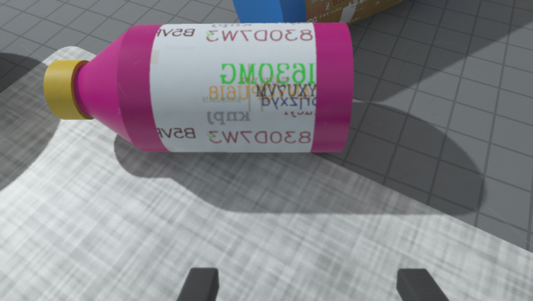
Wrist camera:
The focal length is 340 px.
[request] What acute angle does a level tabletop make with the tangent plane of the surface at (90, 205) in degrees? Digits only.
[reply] 0
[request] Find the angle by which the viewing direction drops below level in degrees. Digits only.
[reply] 57
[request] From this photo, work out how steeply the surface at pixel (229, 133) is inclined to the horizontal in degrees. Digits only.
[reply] 80
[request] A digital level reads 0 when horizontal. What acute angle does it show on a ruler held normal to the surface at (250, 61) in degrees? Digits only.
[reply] 70
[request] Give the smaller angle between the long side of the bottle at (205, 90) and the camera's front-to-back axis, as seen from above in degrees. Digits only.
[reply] 86
